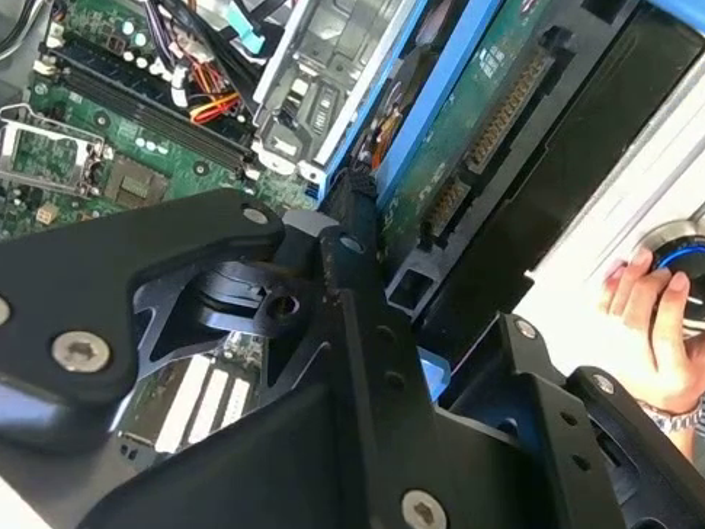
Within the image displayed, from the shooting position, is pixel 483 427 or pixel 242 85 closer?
pixel 483 427

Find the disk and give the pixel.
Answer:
(486, 109)

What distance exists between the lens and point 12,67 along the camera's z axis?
1.324 ft

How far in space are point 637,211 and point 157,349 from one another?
1.432 feet

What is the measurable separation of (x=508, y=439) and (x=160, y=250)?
6.2cm

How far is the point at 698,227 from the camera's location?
0.44 m

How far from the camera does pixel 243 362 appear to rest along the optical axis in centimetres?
52.7

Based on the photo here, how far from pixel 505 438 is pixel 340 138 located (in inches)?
7.78

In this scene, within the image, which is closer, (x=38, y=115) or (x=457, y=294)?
(x=457, y=294)

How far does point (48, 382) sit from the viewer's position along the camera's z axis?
6.1 cm

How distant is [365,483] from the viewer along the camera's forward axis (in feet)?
0.21

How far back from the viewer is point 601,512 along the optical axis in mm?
75

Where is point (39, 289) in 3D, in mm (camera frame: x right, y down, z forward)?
(-38, 3, 71)

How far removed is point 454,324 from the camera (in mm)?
131

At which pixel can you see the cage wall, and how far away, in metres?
(319, 64), 0.251 metres

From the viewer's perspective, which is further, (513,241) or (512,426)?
(513,241)

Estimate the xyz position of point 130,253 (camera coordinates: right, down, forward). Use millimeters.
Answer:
(-32, -2, 85)

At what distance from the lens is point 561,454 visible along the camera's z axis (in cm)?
8.2

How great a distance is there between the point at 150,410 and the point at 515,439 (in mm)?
412
